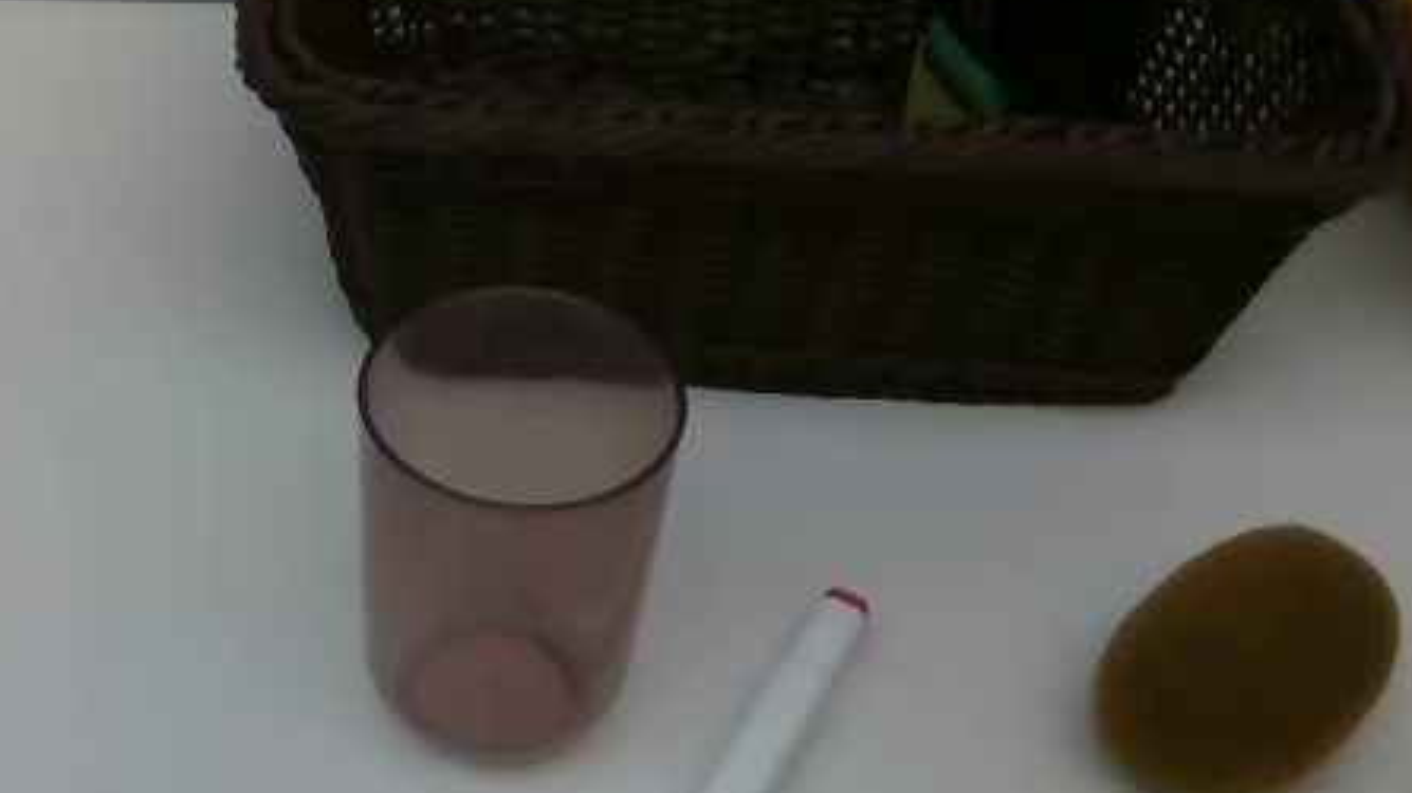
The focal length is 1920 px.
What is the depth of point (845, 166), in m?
0.482
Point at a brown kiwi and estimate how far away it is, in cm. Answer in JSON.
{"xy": [1254, 658], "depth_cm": 46.2}
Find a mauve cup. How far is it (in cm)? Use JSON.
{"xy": [521, 413], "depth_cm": 43.4}
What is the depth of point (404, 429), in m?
0.422
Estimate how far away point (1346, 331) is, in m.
0.601
